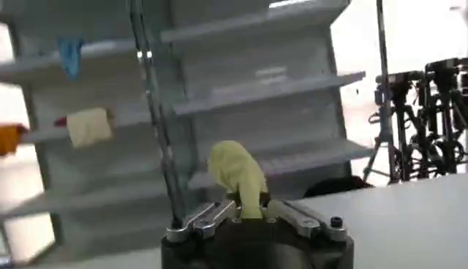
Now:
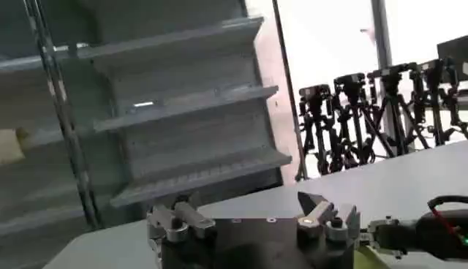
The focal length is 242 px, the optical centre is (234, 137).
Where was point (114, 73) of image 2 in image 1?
[185, 57]
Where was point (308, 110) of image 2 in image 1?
[388, 99]
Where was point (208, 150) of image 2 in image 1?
[275, 138]
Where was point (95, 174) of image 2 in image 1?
[176, 156]
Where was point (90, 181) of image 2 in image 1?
[173, 161]
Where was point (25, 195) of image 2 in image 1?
[103, 172]
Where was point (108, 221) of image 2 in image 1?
[186, 203]
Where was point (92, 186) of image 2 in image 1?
[174, 166]
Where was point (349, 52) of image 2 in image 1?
[434, 36]
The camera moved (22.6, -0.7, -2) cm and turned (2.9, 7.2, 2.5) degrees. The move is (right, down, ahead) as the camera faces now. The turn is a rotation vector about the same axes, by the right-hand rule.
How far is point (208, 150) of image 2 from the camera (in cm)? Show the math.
In image 1: (275, 138)
Lens distortion: small
With the camera's turn undone = (275, 138) rotated by (-2.9, -7.2, -2.5) degrees = (245, 149)
Disparity in x = 245 - 208 = 37 px
Pixels from centre = 245 - 234 = 11 px
Depth = (focal length * move right - pixels from centre * move ahead) / disparity = (242 * 22.6 - 11 * (-2)) / 37 = (5469.2 - (-22)) / 37 = 5491.2 / 37 = 148.4 cm
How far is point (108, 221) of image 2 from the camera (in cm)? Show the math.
In image 1: (186, 203)
Lens distortion: small
With the camera's turn undone = (186, 203) rotated by (-2.9, -7.2, -2.5) degrees = (156, 222)
Disparity in x = 156 - 108 = 48 px
Pixels from centre = 156 - 234 = -78 px
Depth = (focal length * move right - pixels from centre * move ahead) / disparity = (242 * 22.6 - (-78) * (-2)) / 48 = (5469.2 - 156) / 48 = 5313.2 / 48 = 110.7 cm
